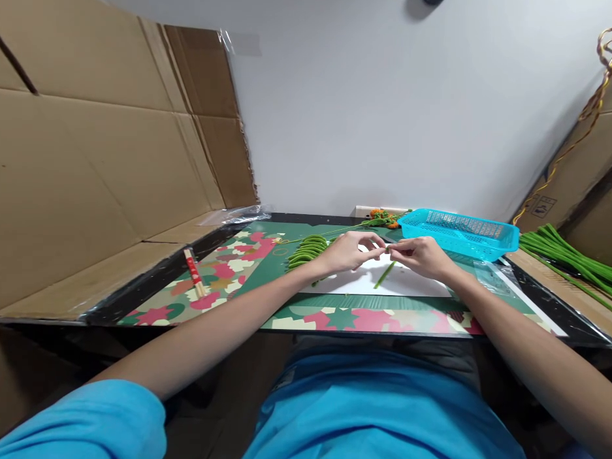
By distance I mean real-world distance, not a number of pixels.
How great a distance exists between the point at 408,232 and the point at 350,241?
0.873ft

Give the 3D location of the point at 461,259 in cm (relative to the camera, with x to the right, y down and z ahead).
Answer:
(36.1, 9.5, 41.7)

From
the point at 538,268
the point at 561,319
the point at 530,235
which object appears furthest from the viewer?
the point at 530,235

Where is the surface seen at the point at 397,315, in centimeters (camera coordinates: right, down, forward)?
(13.8, 17.5, 29.6)

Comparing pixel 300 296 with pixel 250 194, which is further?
pixel 250 194

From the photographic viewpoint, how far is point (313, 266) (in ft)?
1.089

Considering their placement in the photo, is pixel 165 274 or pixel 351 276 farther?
pixel 165 274

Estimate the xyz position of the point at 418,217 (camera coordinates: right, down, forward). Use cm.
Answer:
(36.6, -5.1, 61.7)

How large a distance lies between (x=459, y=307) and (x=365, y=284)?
0.537 feet

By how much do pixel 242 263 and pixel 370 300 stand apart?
272mm

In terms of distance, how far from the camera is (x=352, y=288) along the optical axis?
0.364 m

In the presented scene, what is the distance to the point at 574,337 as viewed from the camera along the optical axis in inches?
8.47

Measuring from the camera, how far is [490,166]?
52.2 centimetres

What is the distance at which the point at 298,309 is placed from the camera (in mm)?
335

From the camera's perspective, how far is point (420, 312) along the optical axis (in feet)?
0.959

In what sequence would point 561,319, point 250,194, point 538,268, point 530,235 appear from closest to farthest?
point 561,319, point 538,268, point 530,235, point 250,194

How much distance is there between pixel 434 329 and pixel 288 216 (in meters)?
0.583

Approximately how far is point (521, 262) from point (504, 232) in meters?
0.126

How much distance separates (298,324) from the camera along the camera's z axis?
30.8 centimetres

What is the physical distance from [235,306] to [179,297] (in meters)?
0.154

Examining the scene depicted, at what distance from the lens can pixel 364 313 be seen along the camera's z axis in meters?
0.310

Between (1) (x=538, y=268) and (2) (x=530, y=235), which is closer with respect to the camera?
(1) (x=538, y=268)

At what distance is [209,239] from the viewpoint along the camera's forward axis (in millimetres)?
585
